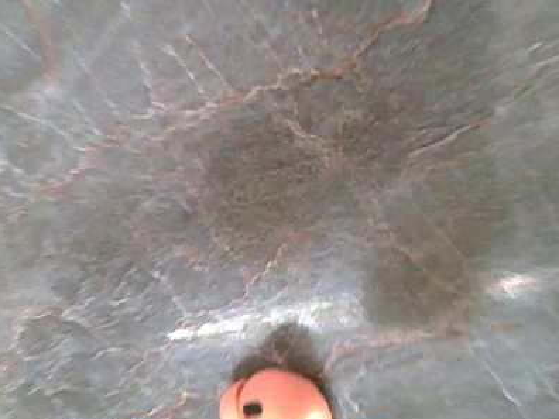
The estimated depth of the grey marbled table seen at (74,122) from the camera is 10.5 centimeters.
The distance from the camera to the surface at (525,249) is 9.8 centimeters.
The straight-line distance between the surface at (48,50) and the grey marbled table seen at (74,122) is 1.4 centimeters.
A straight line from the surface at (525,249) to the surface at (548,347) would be 2.1 centimeters long.
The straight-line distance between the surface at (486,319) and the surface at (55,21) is 9.6 centimeters.
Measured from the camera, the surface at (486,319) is 10.5 centimeters away.
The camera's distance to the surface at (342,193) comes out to 10.1 centimeters.
